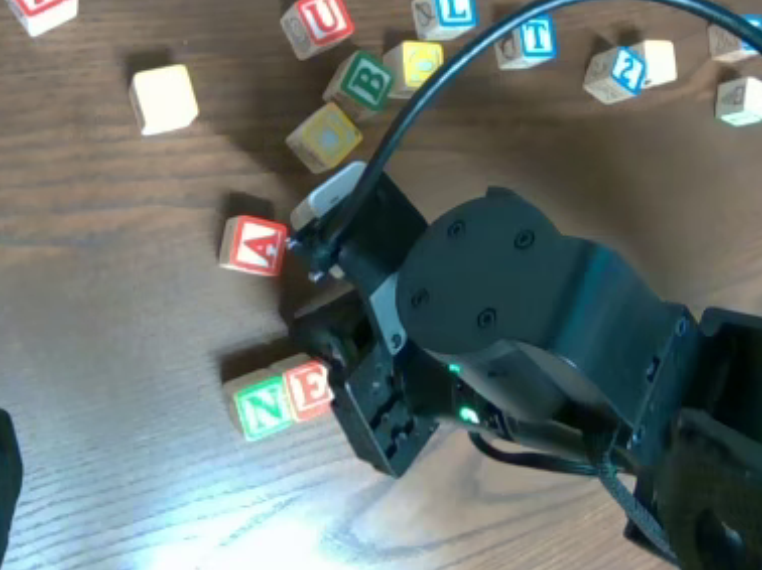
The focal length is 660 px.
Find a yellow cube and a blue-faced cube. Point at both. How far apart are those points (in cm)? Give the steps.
Yellow cube: pixel (323, 137), depth ~ 39.7 cm
Blue-faced cube: pixel (444, 13), depth ~ 43.6 cm
Gap in the image plane ~ 11.9 cm
Depth gap = 43.6 - 39.7 = 3.9 cm
Distance = sqrt(gap in the image plane**2 + depth gap**2) = sqrt(11.9**2 + 3.9**2) = 12.5 cm
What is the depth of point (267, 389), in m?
0.373
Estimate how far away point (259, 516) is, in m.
0.396
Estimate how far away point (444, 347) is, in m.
0.204
